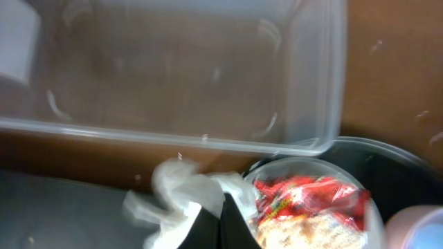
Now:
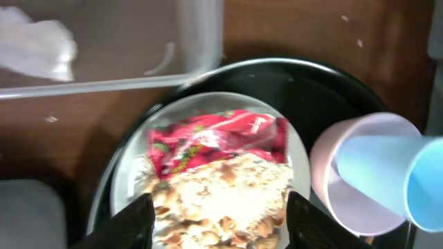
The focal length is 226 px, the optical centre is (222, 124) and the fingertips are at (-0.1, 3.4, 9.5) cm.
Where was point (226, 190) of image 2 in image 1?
[304, 245]
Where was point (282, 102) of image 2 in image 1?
[361, 175]
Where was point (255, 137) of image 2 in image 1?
[337, 202]
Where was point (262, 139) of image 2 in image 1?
[343, 205]
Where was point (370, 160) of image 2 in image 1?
out of view
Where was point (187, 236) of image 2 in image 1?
out of view
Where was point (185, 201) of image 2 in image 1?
[268, 246]
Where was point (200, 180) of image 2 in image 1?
[284, 230]
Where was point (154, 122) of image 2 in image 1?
[257, 173]
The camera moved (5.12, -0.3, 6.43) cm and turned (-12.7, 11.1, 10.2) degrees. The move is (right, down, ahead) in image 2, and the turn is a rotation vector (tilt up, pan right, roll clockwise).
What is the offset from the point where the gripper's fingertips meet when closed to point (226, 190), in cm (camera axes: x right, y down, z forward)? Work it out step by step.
Same point in image 1: (304, 245)
Lens distortion: small
With the camera's turn undone = (304, 245) rotated by (12.7, -11.1, -10.2) degrees = (266, 172)
Shift in x = 266 - 226 = 40 px
Pixels from centre = 266 - 222 = 44 px
Depth = (focal length * move right - pixels from centre * move ahead) / shift = (226 * 5.12 - 44 * 6.43) / 40 = (1157.12 - 282.92) / 40 = 874.2 / 40 = 21.9 cm
Right of the camera = (x - centre x) * depth / focal length = (226 - 222) * 21.9 / 226 = 0.4 cm
Down from the camera = (y - centre y) * depth / focal length = (190 - 124) * 21.9 / 226 = 6.4 cm
From the fingertips = (right, down, depth) - fingertips = (0.4, 6.4, 21.9) - (-0.1, 3.4, 9.5) = (0.5, 3.0, 12.4) cm
Between the fingers? no
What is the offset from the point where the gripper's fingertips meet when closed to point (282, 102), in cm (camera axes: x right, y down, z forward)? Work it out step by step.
Same point in image 1: (361, 175)
Lens distortion: small, but the parallax is too slight for a reliable depth
Depth by eye ≈ 23.8 cm
Right of the camera = (x - centre x) * depth / focal length = (282 - 222) * 23.8 / 226 = 6.3 cm
Down from the camera = (y - centre y) * depth / focal length = (102 - 124) * 23.8 / 226 = -2.3 cm
From the fingertips = (right, down, depth) - fingertips = (6.3, -2.3, 23.8) - (-0.1, 3.4, 9.5) = (6.4, -5.7, 14.3) cm
Between the fingers? no
